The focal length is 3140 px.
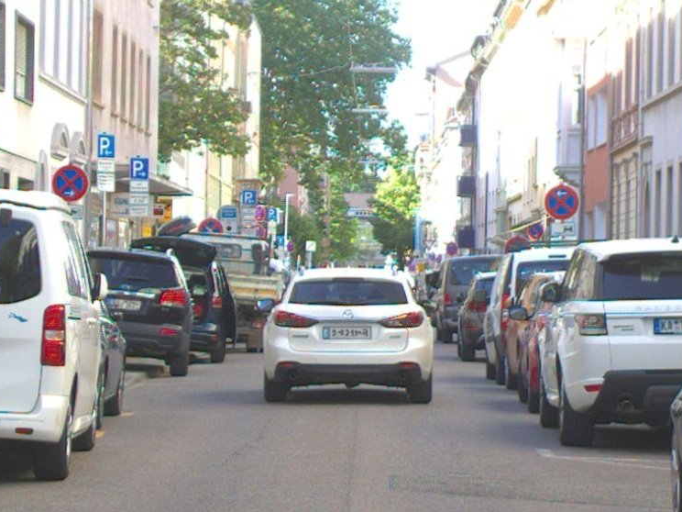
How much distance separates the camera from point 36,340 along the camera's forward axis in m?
21.0

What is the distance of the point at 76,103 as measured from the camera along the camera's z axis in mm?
60894

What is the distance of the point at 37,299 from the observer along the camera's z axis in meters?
21.0

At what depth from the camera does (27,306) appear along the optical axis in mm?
20976

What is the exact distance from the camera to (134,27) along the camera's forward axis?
72917 millimetres

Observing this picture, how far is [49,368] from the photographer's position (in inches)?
828

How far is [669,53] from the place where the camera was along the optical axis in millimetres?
65631
